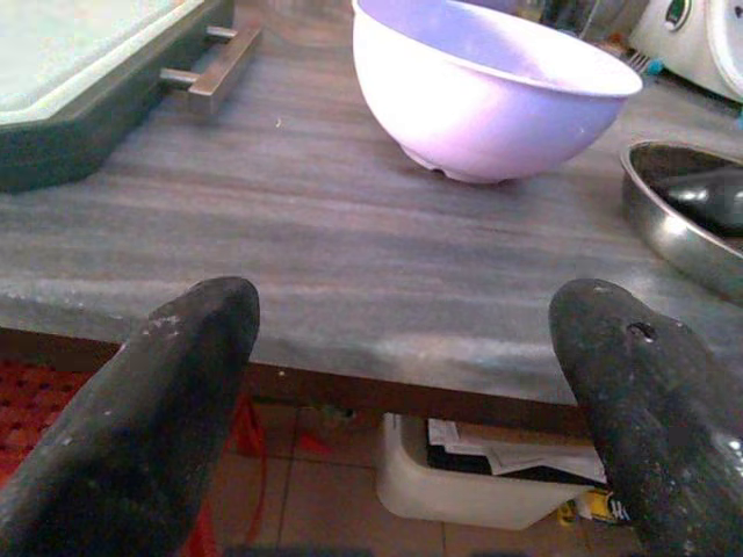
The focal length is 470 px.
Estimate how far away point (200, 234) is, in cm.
16.6
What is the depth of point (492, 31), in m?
0.28
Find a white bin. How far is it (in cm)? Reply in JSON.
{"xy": [464, 476], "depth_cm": 64.0}
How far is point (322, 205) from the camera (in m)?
0.19
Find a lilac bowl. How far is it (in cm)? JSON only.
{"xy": [488, 94], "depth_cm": 18.0}
